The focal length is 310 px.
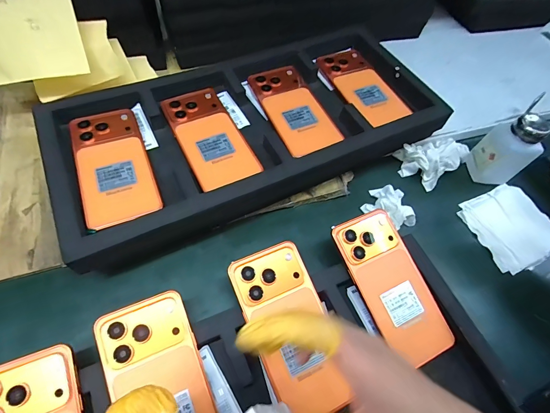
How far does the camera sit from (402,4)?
0.64 metres

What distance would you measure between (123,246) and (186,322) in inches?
3.89

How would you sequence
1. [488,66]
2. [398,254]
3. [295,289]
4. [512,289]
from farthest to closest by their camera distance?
[488,66]
[512,289]
[398,254]
[295,289]

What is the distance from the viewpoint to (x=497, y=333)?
15.70 inches

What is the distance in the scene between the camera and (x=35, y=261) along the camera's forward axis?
13.28 inches

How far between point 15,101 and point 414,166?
1.920 feet

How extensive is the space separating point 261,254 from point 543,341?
1.156 feet

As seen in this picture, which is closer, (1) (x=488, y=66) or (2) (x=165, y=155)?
(2) (x=165, y=155)

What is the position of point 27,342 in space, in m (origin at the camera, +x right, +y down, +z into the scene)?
(-0.240, 0.132, 0.305)

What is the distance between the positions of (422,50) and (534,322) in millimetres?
528

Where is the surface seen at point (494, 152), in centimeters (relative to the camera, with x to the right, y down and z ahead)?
(29.4, -7.3, 42.3)

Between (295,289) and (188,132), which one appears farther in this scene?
(188,132)

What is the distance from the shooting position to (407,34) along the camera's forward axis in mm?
658

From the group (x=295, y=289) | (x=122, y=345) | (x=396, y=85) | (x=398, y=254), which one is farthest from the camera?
(x=396, y=85)

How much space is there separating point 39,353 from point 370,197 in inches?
15.80

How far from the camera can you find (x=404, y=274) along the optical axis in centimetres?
35.5

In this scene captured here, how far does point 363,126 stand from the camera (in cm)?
39.4

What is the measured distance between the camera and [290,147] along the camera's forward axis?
0.39m

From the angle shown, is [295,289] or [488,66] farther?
[488,66]

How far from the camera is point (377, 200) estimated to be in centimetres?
43.5

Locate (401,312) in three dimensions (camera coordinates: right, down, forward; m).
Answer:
(0.135, 0.113, 0.337)

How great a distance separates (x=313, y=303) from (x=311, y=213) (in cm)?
13.9

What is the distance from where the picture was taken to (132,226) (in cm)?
31.8
